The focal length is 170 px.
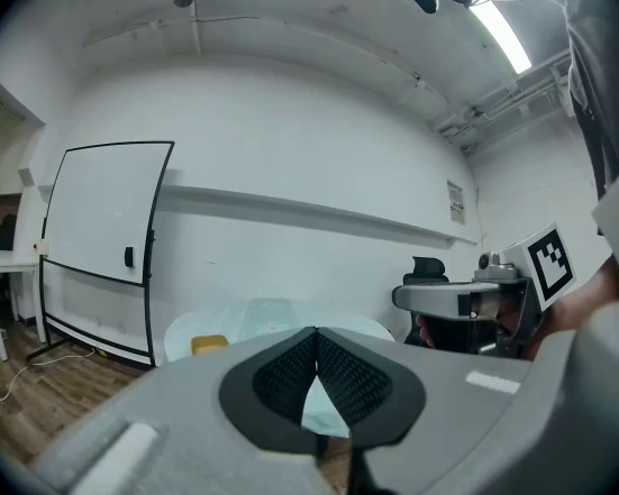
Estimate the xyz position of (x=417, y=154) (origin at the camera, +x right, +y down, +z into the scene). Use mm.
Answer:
(1282, -1117, 1656)

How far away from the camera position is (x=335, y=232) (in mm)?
1444

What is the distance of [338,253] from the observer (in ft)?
4.74

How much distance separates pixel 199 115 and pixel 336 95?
1.33 metres

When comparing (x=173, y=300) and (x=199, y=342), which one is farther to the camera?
(x=173, y=300)

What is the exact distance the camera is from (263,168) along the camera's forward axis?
115.4 centimetres

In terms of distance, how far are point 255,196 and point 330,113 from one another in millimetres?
1097

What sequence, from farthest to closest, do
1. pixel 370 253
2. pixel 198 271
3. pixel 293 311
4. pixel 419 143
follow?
pixel 419 143 → pixel 370 253 → pixel 198 271 → pixel 293 311

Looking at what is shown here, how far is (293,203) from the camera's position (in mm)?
1278

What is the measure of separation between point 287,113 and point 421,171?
1.58 m

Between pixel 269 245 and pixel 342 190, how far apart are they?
0.73 metres

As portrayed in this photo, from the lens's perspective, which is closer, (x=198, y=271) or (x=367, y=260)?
(x=198, y=271)

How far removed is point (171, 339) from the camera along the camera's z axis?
0.47 metres

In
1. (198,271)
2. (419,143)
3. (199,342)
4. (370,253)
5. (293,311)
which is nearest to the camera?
(199,342)

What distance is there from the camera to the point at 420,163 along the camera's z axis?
5.434 ft

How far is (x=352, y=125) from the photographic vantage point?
1413mm

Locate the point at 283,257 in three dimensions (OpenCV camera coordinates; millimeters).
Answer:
(-202, 79, 1314)

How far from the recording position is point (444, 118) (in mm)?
1630

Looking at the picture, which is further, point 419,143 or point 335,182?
point 419,143

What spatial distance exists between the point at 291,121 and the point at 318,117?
27.4cm

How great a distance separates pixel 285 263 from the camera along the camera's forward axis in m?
1.32

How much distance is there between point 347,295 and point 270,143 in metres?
1.43

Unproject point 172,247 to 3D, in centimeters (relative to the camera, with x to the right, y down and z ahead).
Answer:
(-103.2, 0.2, 108.4)
